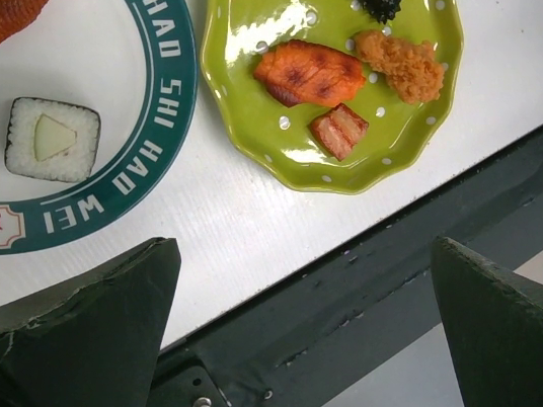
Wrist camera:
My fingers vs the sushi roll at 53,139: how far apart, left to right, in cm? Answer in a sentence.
Measured sideways from the fingers, the position of the sushi roll at 53,139 is 12.9 cm to the left.

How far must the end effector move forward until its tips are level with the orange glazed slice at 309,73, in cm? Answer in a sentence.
Along the gripper's pointing direction, the orange glazed slice at 309,73 lies ahead of the fingertips by 15.5 cm.

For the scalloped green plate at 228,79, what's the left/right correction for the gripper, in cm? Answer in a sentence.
Taken left-right from the claw, the scalloped green plate at 228,79 is located 4.8 cm to the left.

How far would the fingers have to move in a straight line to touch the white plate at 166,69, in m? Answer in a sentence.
From the end effector fingertips to the white plate at 166,69 it is 0.159 m.

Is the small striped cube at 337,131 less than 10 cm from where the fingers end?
no

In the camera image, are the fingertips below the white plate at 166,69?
Yes.

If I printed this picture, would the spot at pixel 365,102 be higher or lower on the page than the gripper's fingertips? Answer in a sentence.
In the picture, the spot at pixel 365,102 appears higher than the gripper's fingertips.

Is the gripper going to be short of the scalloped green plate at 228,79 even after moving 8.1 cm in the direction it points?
yes

